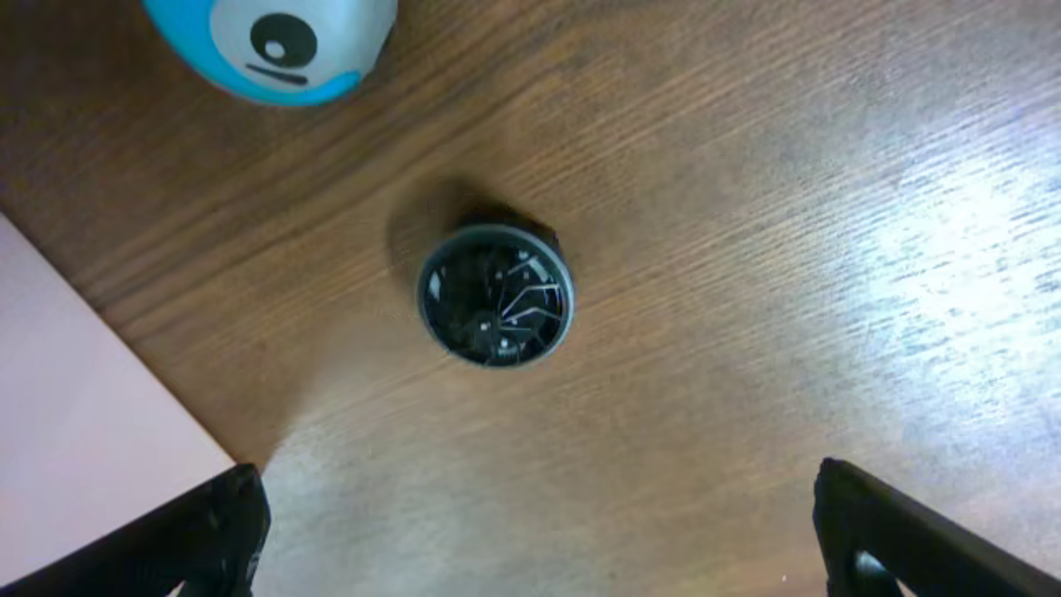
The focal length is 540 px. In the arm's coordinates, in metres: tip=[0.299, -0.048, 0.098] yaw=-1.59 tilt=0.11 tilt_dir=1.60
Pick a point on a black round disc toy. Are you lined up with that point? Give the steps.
Black round disc toy: pixel (494, 289)
Going straight down, the gripper lands at: (556, 293)
Offset right in the picture: about -0.019 m
Offset up in the picture: about 0.002 m
Picture right, in the arm's axes = (cos(yaw), sin(yaw)) = (cos(-1.59), sin(-1.59)) = (-0.019, -1.000)
Picture up, in the arm's axes = (-sin(yaw), cos(yaw)) = (1.000, -0.019)
Move = offset right * picture right + offset up * picture up = -0.019 * (-0.019, -1.000) + 0.002 * (1.000, -0.019) = (0.002, 0.019) m
Goal = tip + move = (0.299, -0.048) + (0.002, 0.019) = (0.301, -0.029) m
Distance to move = sqrt(0.002^2 + 0.019^2) = 0.019 m
Lined up (within 0.02 m)? 0.019 < 0.02, so yes
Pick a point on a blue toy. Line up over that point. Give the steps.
Blue toy: pixel (282, 50)
Going straight down, the gripper lands at: (556, 293)
Offset right in the picture: about -0.062 m
Offset up in the picture: about 0.071 m
Picture right, in the arm's axes = (cos(yaw), sin(yaw)) = (cos(-1.59), sin(-1.59)) = (-0.019, -1.000)
Picture up, in the arm's axes = (-sin(yaw), cos(yaw)) = (1.000, -0.019)
Move = offset right * picture right + offset up * picture up = -0.062 * (-0.019, -1.000) + 0.071 * (1.000, -0.019) = (0.072, 0.061) m
Goal = tip + move = (0.299, -0.048) + (0.072, 0.061) = (0.371, 0.013) m
Distance to move = sqrt(0.072^2 + 0.061^2) = 0.094 m
Lined up to begin with (within 0.02 m)? 0.094 >= 0.02, so no
